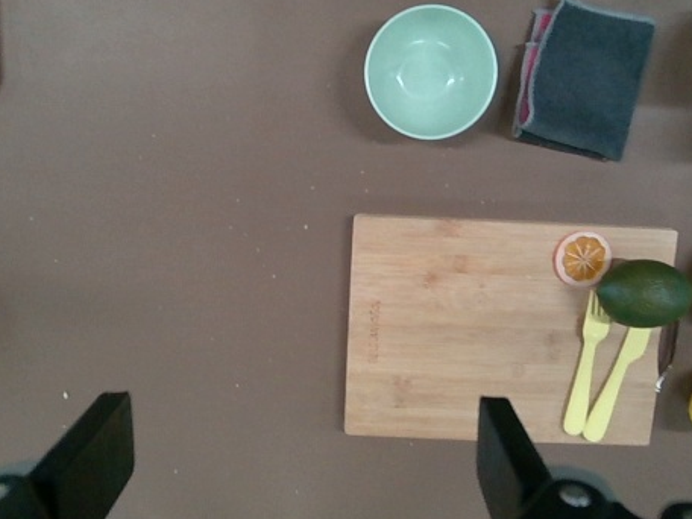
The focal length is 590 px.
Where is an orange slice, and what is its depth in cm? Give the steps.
Position in the image: (583, 254)
Edges: (554, 258), (610, 258)
Size in pixels = 610 − 554 = 56 px
Actual size ≈ 5.7 cm
Distance = focal length × actual size / size in pixels = 590 × 5.7 / 56 = 60.1 cm
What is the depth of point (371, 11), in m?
0.574
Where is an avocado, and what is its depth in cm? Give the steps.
Position in the image: (644, 293)
Edges: (645, 260), (645, 327)
Size in pixels = 327 − 260 = 67 px
Actual size ≈ 6.2 cm
Distance = focal length × actual size / size in pixels = 590 × 6.2 / 67 = 54.6 cm
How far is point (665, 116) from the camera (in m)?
0.586
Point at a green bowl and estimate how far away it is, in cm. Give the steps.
Position in the image: (431, 61)
Edges: (430, 5), (430, 138)
Size in pixels = 138 − 5 = 133 px
Actual size ≈ 12.0 cm
Distance = focal length × actual size / size in pixels = 590 × 12.0 / 133 = 53.2 cm
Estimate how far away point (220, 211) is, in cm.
60.4
